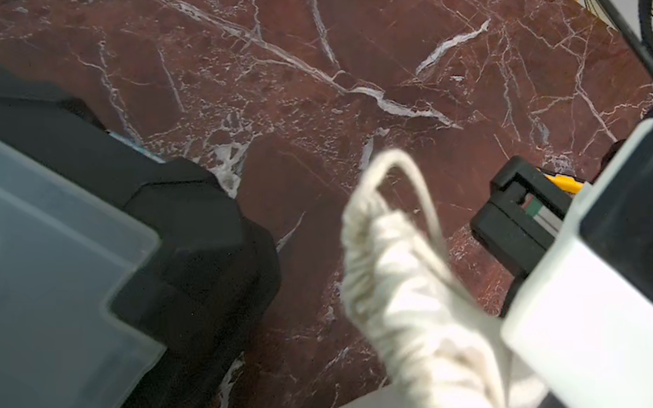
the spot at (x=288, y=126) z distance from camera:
447 mm
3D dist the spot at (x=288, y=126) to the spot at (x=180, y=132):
85 mm
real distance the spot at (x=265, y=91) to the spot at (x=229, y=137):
53 mm
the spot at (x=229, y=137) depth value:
440 mm
